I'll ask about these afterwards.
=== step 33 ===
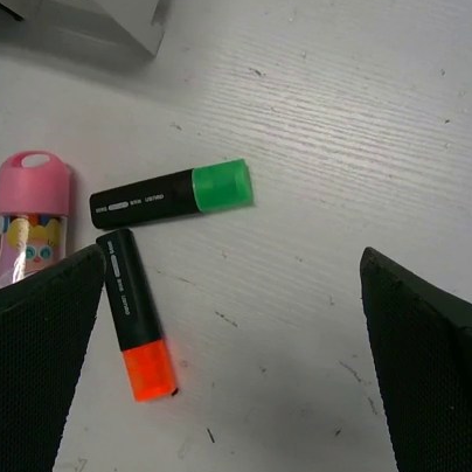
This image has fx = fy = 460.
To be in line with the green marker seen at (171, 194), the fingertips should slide 1.7 in left.
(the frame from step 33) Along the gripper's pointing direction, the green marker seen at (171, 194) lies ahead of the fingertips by 3.9 in.
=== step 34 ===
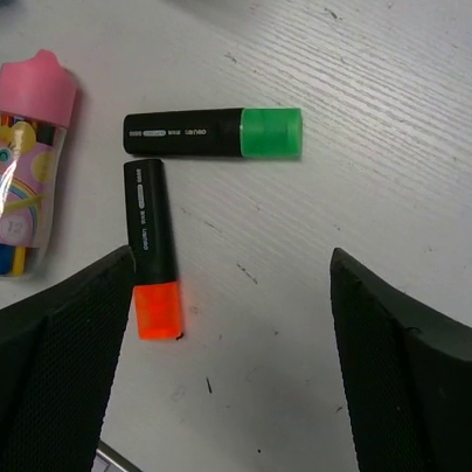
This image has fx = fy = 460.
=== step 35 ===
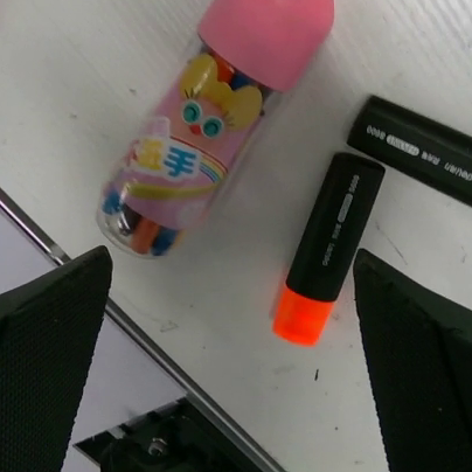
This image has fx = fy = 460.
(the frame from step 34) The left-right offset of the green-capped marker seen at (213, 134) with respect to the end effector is 0.6 in left.
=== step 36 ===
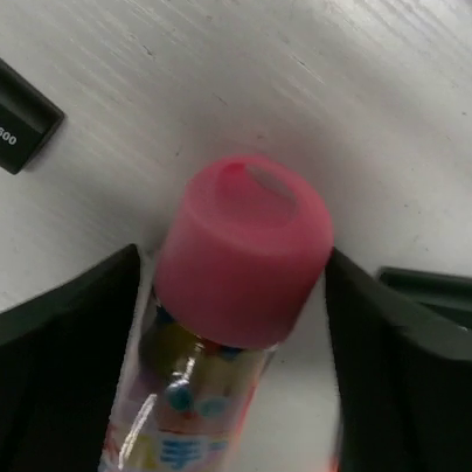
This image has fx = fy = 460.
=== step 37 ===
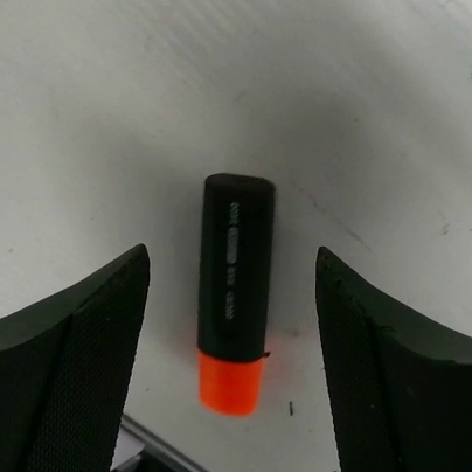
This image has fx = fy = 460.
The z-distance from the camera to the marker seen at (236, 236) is 6.1 in.
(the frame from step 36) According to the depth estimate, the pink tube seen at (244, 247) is 4.4 in from the camera.
